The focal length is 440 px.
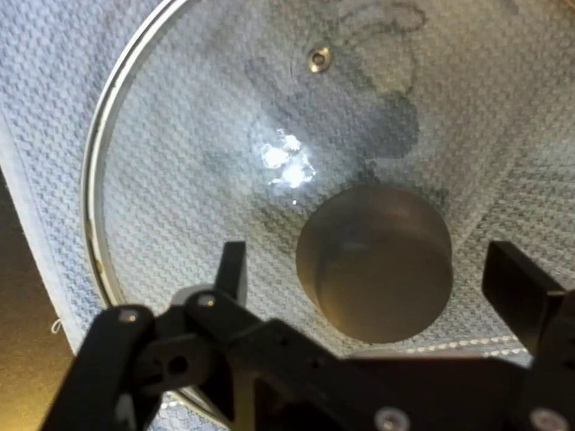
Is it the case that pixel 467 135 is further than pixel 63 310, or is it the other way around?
pixel 63 310

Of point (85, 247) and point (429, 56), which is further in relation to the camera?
point (85, 247)

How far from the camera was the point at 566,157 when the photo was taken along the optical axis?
20.1cm

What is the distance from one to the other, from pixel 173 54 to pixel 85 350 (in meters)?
0.134

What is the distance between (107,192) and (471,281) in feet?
0.601

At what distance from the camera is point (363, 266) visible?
0.522 ft

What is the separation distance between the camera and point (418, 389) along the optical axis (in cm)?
8.7

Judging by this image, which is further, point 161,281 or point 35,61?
point 161,281

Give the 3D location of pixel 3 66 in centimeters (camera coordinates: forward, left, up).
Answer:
(18.9, 12.2, 6.4)

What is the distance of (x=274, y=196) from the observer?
0.680ft

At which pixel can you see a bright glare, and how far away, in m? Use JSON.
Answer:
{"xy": [288, 164], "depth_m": 0.202}

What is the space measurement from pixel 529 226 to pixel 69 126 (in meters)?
0.219

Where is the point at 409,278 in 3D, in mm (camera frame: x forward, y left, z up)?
(160, -44, -23)

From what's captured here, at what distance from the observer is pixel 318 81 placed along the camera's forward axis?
0.190 metres

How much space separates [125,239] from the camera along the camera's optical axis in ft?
0.705

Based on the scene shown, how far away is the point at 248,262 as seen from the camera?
0.719 ft

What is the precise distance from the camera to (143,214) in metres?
0.211

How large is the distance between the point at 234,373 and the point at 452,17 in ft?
0.539
